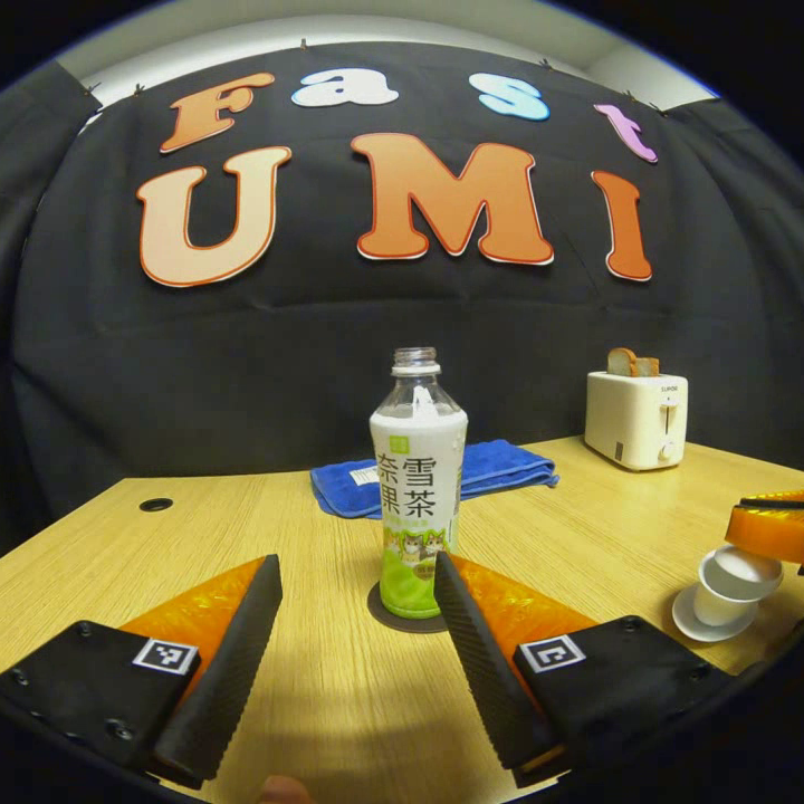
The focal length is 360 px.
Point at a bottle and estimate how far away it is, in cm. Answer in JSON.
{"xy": [421, 420], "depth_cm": 19.8}
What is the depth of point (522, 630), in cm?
7.9
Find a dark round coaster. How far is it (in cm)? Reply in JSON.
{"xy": [415, 627], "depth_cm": 21.8}
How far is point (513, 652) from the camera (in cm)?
6.9
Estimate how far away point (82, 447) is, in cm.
65.3
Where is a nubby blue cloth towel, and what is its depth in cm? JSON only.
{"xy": [500, 465], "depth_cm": 50.6}
